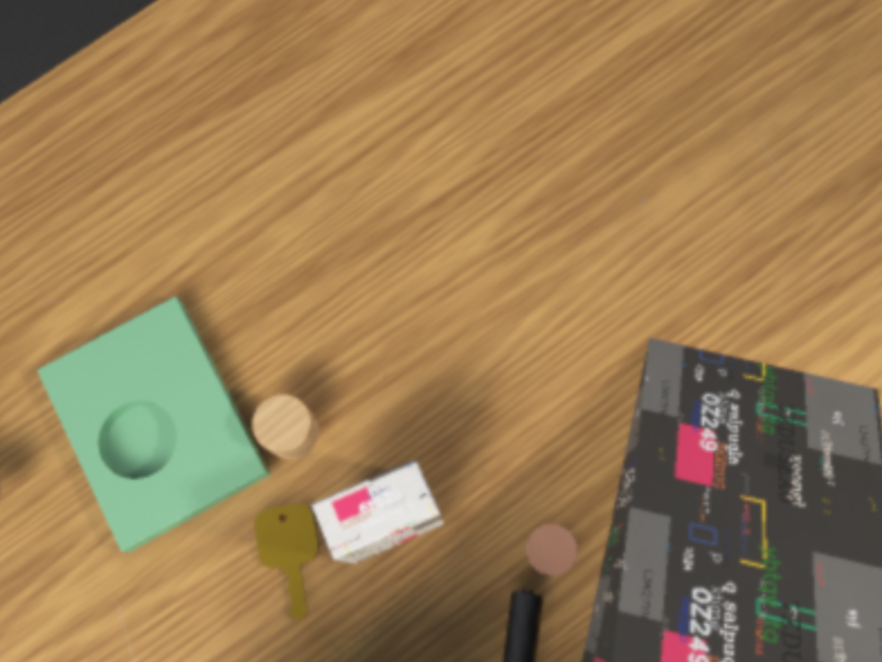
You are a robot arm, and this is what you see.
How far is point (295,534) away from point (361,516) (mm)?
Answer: 69 millimeters.
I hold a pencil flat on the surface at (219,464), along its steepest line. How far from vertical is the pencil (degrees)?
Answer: 90°.
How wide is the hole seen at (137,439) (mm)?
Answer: 37 millimeters.
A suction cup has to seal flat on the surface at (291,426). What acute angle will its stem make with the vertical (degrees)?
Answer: 0°.
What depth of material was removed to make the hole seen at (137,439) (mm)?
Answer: 9 millimeters.
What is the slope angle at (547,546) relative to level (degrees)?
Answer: 0°.
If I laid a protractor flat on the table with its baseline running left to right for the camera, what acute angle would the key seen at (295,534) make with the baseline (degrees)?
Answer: 79°.
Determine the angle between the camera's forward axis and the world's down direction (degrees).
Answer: 17°.
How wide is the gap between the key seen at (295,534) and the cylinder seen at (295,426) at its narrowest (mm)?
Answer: 21 millimeters.
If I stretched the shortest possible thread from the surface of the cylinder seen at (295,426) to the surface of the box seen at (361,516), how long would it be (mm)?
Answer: 33 millimeters.
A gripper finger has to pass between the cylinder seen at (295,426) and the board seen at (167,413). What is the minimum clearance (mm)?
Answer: 5 millimeters.
